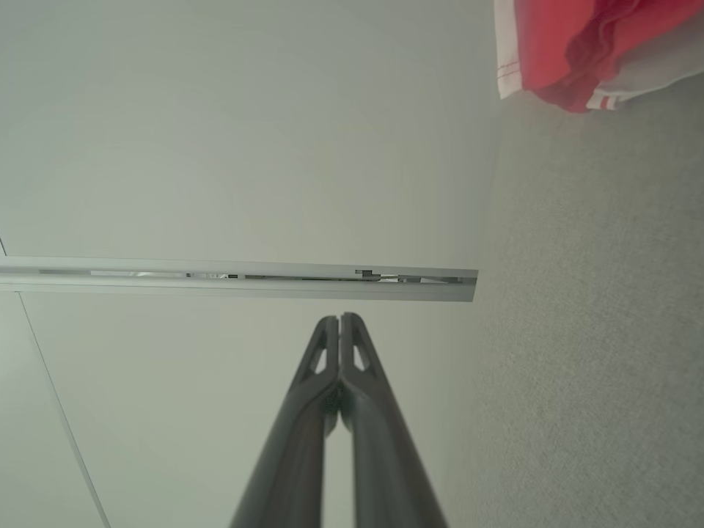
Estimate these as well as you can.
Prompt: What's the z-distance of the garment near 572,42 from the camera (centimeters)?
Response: roughly 15.0 cm

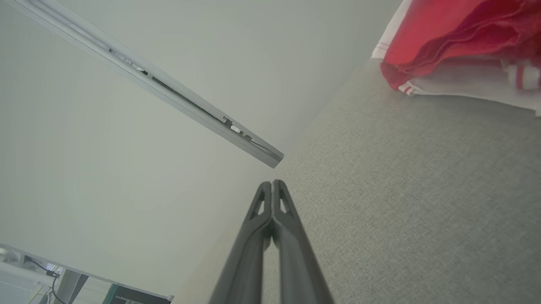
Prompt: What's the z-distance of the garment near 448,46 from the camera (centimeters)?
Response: roughly 15.8 cm

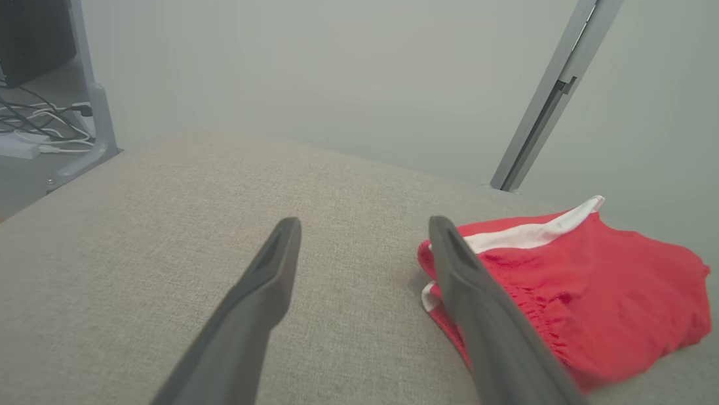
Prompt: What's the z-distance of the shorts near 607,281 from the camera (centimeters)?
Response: roughly 25.5 cm

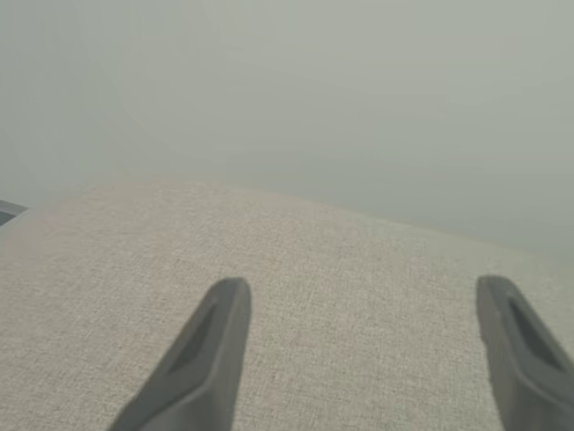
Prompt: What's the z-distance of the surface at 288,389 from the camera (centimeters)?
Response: roughly 27.2 cm

